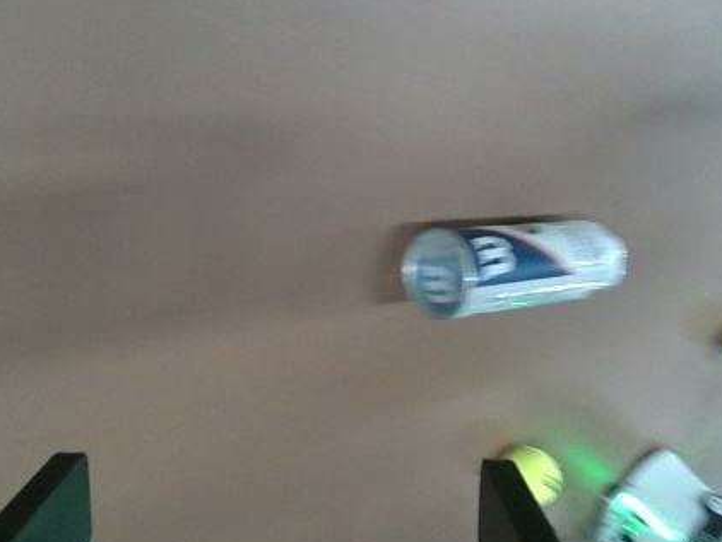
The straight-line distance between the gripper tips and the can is 0.407 metres.
